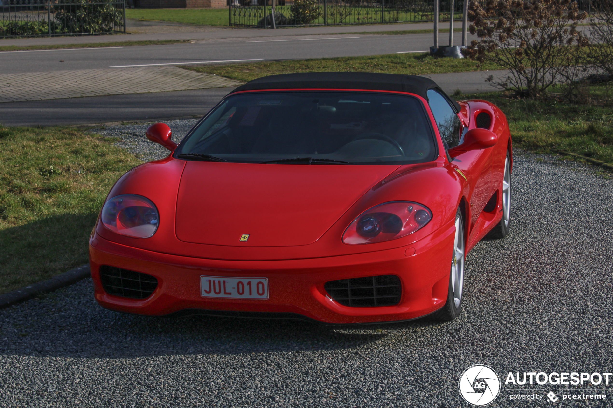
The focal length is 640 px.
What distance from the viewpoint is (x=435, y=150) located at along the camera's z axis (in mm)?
3920

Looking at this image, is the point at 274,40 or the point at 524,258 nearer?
the point at 524,258

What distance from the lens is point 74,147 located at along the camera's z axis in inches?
316

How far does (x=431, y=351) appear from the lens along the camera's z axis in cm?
326

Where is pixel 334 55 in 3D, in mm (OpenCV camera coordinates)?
(814, -4283, 18328)

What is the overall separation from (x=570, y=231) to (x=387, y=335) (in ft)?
8.21

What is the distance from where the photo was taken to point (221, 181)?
366 cm

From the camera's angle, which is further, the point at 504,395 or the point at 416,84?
the point at 416,84

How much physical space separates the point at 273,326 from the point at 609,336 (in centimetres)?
180

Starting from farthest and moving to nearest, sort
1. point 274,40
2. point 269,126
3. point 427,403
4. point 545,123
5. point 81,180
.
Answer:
1. point 274,40
2. point 545,123
3. point 81,180
4. point 269,126
5. point 427,403

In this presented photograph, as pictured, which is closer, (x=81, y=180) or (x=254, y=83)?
(x=254, y=83)

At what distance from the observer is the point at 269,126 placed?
165 inches

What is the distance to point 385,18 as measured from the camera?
32.4 m

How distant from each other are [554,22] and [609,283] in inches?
285

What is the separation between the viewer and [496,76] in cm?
1441

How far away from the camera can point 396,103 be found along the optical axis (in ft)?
13.8

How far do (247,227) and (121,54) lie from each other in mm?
16693

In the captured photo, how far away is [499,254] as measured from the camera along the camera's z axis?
4.77m

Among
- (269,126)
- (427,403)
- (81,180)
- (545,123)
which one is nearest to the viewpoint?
(427,403)

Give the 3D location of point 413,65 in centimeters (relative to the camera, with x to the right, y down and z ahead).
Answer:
(259, -336, 1551)

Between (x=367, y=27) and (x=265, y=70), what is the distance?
48.5 feet

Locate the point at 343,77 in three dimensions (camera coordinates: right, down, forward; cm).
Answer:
(27, -91, 458)

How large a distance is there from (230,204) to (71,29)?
23.4 m
